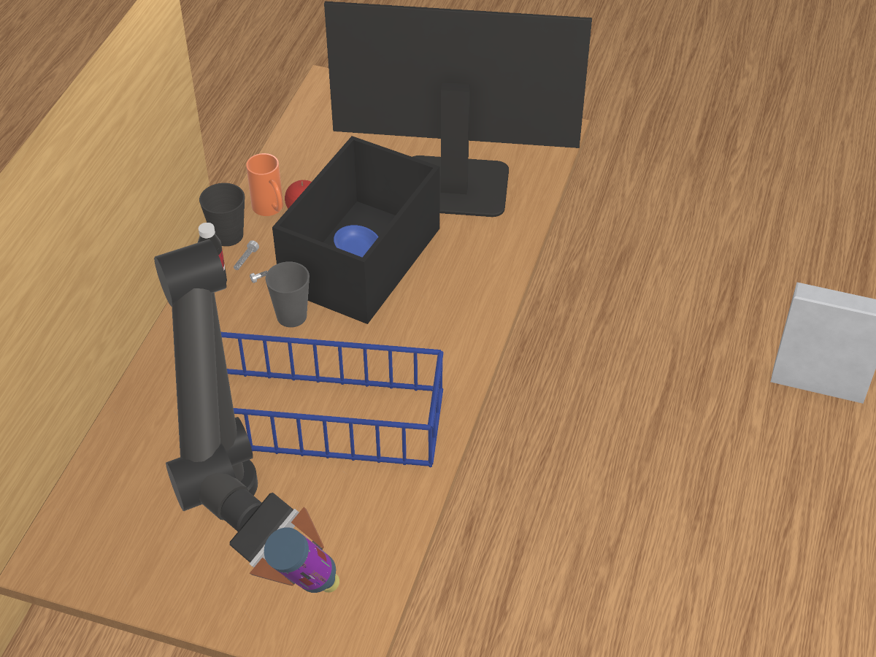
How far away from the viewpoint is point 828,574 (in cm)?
328.2

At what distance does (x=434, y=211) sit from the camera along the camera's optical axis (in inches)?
111.15

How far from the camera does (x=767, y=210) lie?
4.116 meters

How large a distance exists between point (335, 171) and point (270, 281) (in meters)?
0.281

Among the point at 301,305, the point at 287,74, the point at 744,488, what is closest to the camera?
the point at 301,305

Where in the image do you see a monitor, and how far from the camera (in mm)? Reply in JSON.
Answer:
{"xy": [458, 86], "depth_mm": 2753}

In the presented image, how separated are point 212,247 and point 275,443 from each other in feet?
1.818

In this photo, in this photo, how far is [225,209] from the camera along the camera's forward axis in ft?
9.395

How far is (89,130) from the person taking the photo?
9.758 ft

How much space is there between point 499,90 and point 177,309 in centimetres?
99.8

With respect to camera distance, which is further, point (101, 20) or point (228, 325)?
point (101, 20)

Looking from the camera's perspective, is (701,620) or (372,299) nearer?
(372,299)

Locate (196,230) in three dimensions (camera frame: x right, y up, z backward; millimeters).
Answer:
(-632, 257, -3662)

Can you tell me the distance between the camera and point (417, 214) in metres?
2.742

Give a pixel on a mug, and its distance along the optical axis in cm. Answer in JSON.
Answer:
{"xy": [264, 184], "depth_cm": 284.6}

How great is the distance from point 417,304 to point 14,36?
2555 millimetres

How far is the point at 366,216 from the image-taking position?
2907 mm

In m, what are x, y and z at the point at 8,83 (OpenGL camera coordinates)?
(-1.384, 0.789, -4.514)

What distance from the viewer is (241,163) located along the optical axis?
13.963 feet
